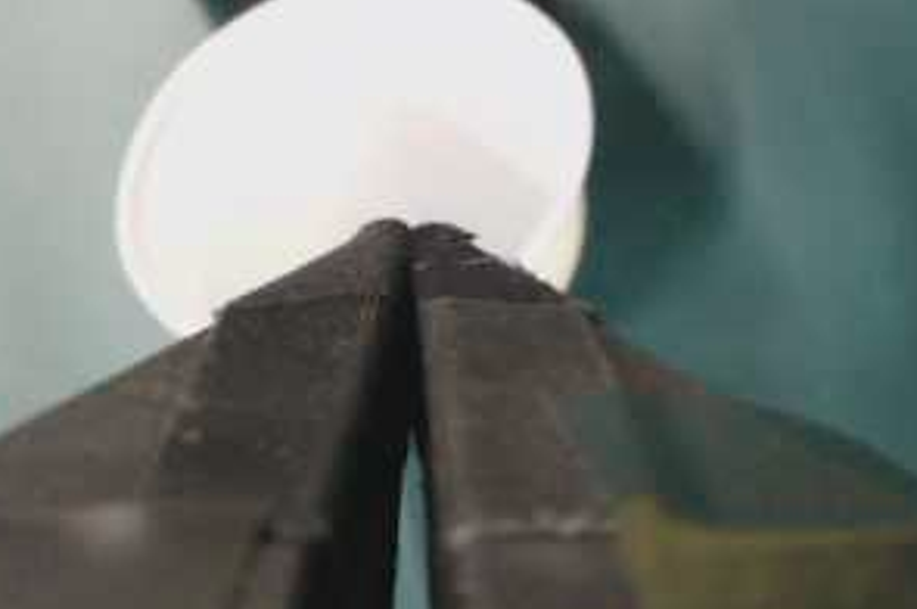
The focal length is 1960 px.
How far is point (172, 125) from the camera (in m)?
0.336
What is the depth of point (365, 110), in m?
0.354
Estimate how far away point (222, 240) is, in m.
0.350
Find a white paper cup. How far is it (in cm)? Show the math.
Pixel: (411, 94)
Opposite edges: (121, 170), (593, 113)
Apparent size = √((593 − 121)² + (170 − 113)²) = 475 px
Real size ≈ 8.0 cm
Distance = focal length × real size ÷ apparent size = 1960 × 8.0 ÷ 475 = 33.0 cm
